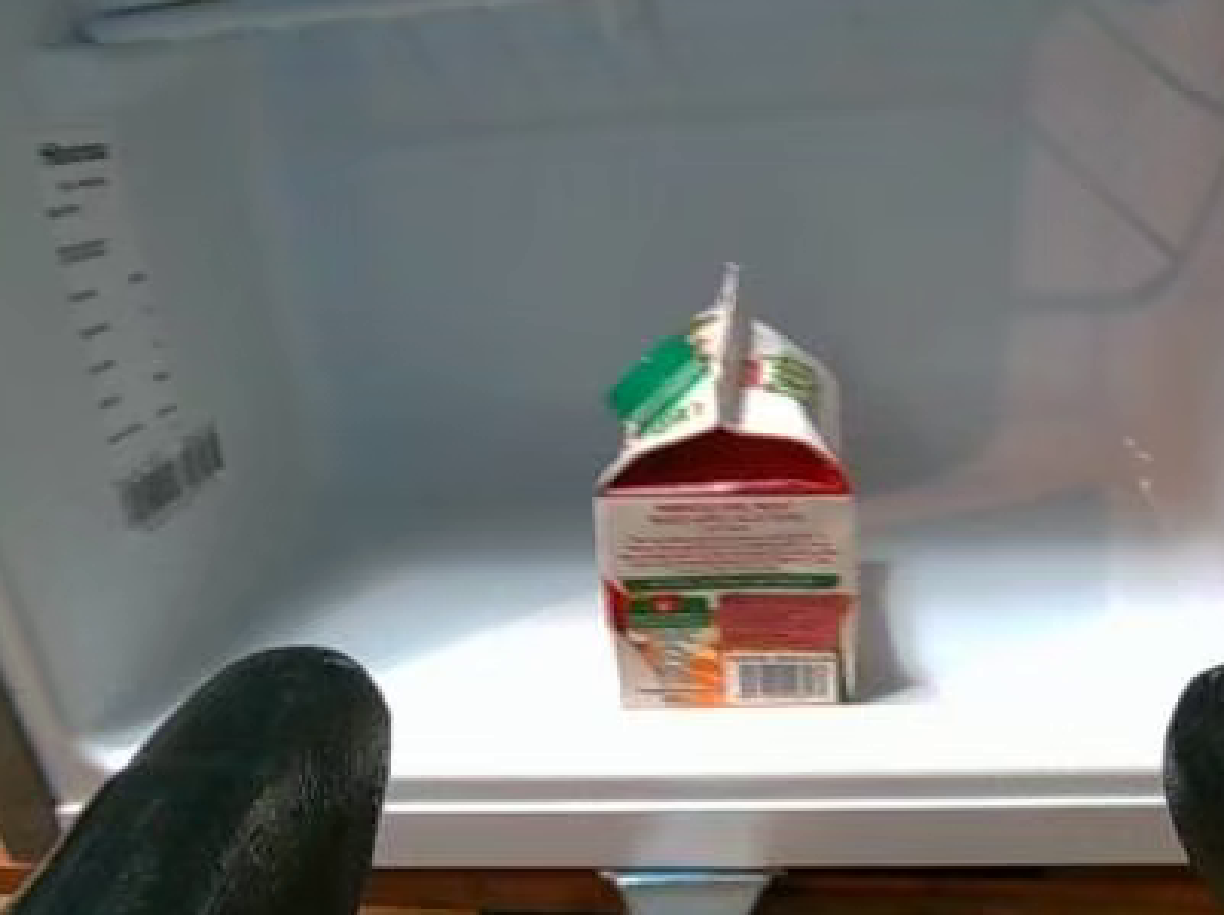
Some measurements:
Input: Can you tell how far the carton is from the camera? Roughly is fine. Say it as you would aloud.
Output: Thirty-three centimetres
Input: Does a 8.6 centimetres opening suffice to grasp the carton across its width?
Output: Yes
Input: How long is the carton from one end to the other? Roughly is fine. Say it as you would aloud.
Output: Eleven centimetres
